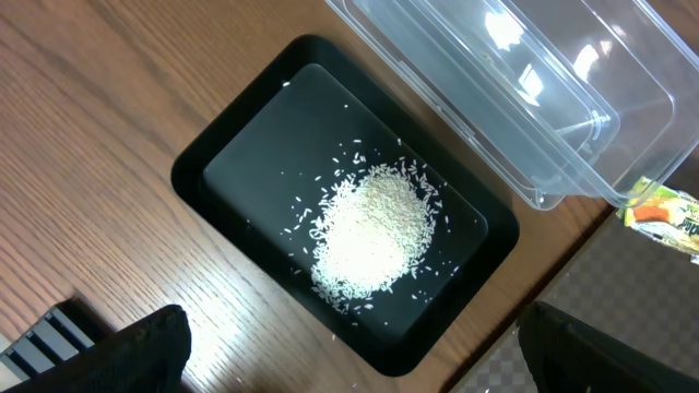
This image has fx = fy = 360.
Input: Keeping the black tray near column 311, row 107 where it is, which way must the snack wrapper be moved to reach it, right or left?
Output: left
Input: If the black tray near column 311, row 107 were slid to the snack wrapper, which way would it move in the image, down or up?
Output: down
